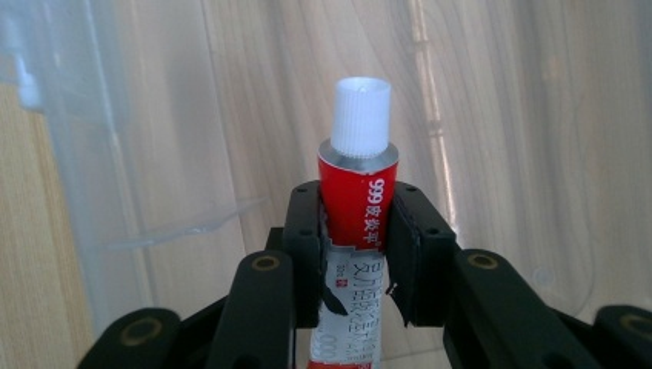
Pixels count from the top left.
- Range to the white cap at (362, 117)? Give it in cm. Tell me briefly.
- Along the camera's viewing axis, the white cap at (362, 117) is 8.2 centimeters out.
- what is distance of pixel (463, 93) to the camera
Give it in cm. Tell me briefly.
- Measured from the camera, pixel (463, 93) is 16.6 centimeters away.
- How far from the camera would you say pixel (237, 33) is? Give it in cm. Tell me briefly.
- Pixel (237, 33) lies at roughly 16.1 centimeters from the camera.
- Depth ordering question: pixel (397, 120) in front of pixel (331, 300) relative to the camera? Yes or no?
- No
- How far does the camera sit from the tube at (354, 202)? Give it in cm. Tell me briefly.
- The distance from the camera to the tube at (354, 202) is 8.7 centimeters.
- is pixel (469, 243) behind pixel (362, 323) depth-wise
Yes or no?
- Yes
